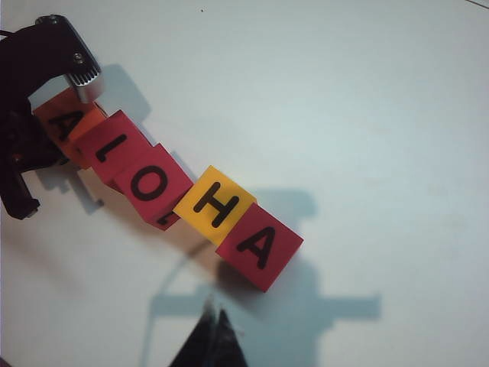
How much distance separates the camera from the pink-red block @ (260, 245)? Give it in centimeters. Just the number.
27.2
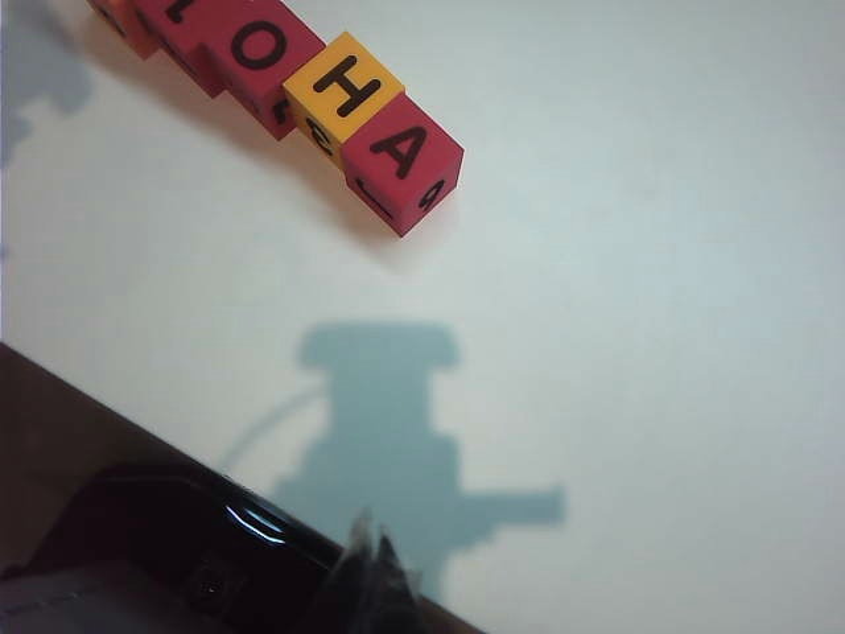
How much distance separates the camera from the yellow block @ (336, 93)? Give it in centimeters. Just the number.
34.1
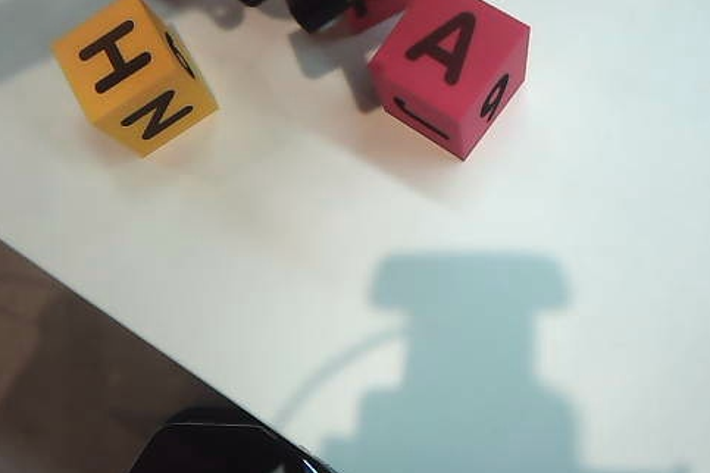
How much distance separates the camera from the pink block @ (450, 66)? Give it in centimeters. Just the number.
28.5
